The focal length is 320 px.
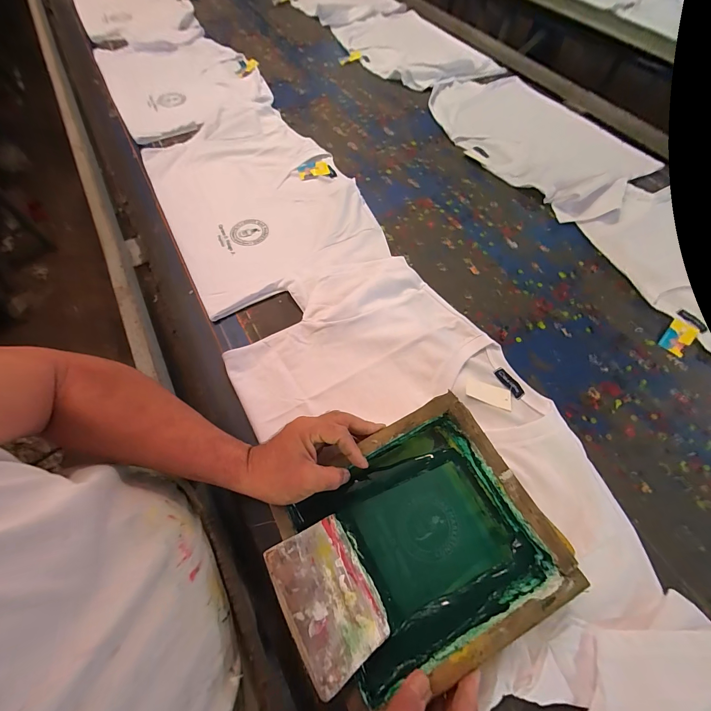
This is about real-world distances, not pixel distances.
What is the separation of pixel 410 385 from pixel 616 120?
1005 millimetres

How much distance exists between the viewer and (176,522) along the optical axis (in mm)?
334

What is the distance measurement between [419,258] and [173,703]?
642 mm

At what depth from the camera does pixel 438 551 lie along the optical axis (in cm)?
37.6

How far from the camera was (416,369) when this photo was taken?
499mm

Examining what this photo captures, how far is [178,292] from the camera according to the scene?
0.588m

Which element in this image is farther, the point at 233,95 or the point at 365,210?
the point at 233,95

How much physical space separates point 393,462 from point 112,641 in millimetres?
303

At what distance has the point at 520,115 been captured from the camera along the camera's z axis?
2.715 ft

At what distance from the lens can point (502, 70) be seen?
3.206 ft

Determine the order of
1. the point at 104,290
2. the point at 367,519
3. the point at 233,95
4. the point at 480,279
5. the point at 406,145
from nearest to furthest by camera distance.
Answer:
1. the point at 367,519
2. the point at 480,279
3. the point at 406,145
4. the point at 233,95
5. the point at 104,290

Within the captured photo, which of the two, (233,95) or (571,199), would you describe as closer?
(571,199)

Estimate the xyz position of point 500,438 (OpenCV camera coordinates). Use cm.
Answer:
(20.6, 11.8, 45.8)

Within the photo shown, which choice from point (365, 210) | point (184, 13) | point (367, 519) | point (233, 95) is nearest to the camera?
point (367, 519)

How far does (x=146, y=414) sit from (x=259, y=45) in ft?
4.210

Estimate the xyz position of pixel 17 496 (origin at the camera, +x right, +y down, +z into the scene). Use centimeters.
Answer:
(-22.2, 9.3, 21.2)

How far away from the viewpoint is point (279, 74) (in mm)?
982

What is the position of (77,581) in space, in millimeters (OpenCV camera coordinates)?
(-184, 150, 214)

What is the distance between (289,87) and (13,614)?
118.5cm

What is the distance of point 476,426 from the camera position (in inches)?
15.53

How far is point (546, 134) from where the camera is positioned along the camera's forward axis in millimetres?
804

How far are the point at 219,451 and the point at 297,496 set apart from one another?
0.099m
